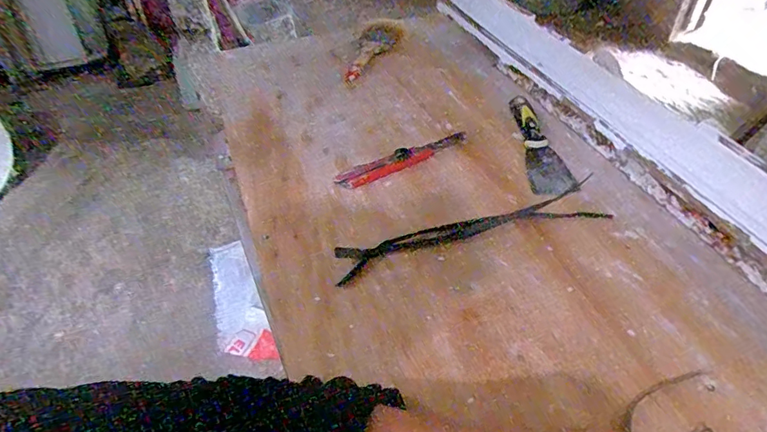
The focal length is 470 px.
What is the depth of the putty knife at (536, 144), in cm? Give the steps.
Edges: (509, 101), (562, 192)
Actual size across the line of sight ≈ 14.2 cm
Apparent size = √((562 − 509)² + (192 − 101)²) = 105 px
Depth = focal length × actual size / apparent size = 470 × 14.2 / 105 = 63.6 cm
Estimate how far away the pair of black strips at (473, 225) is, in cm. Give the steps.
Edges: (335, 284), (612, 214)
Actual size across the line of sight ≈ 32.0 cm
Apparent size = √((612 − 335)² + (284 − 214)²) = 286 px
Depth = focal length × actual size / apparent size = 470 × 32.0 / 286 = 52.6 cm
